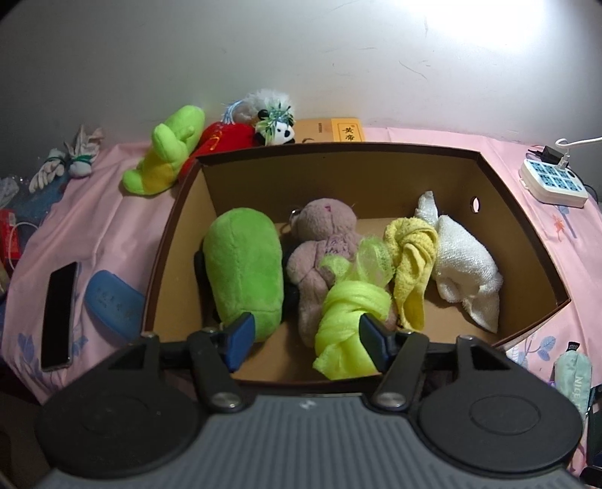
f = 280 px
**What distance separates the small panda plush @ (277,126) from the camera?
Options: 60.7 cm | 89.1 cm | 41.3 cm | 130.9 cm**
41.3 cm

**How far is the lime-green plush toy @ (165,150) from where the picture was taken?
Options: 34.2 cm | 15.9 cm**
34.2 cm

**Taking 10 cm as the threshold, is the dusty-pink teddy bear @ (324,245) beyond it from the camera?
Options: Yes | No**
Yes

**Checking: how far is the red plush @ (225,137) from my camera right now?
Options: 5.2 cm | 39.1 cm | 20.0 cm | 10.2 cm**
39.1 cm

**Where along the depth axis is the bright green plush cushion @ (246,276), counting from the camera?
Options: 36.6 cm | 22.9 cm**
22.9 cm

**From this vantage point, how far off is point (205,479)?
Options: 1.1 cm | 3.5 cm | 0.6 cm | 1.9 cm**
3.5 cm

**Which is farther from the spot the photo was taken from, the brown cardboard shoebox @ (526,240) or the knotted white towel @ (465,269)?
Options: the brown cardboard shoebox | the knotted white towel**
the knotted white towel

**depth from camera for point (478,92)
Options: 21.7 cm | 41.7 cm**
41.7 cm

